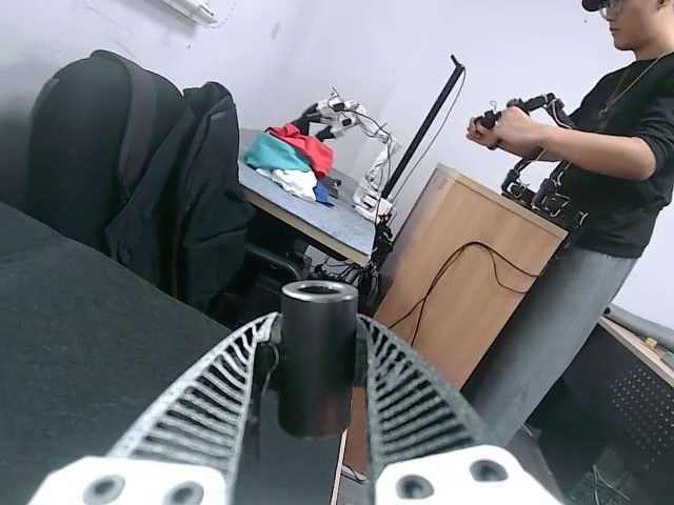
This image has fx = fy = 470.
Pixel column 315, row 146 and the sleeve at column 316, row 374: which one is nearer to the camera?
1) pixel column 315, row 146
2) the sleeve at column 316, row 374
2
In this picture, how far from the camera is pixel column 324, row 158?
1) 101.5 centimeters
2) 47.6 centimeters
1
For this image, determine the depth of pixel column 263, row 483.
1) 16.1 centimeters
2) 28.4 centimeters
2
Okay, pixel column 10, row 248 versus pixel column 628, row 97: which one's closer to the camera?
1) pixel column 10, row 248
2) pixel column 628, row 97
1
